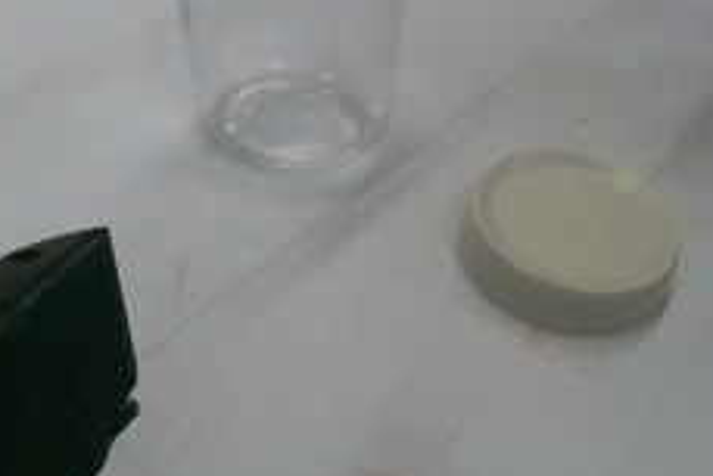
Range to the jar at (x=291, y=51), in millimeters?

245 mm

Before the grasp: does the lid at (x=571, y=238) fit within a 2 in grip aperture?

no

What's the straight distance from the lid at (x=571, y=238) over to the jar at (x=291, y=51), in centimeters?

12.2 cm

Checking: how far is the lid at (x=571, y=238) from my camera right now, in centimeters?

24.8 cm

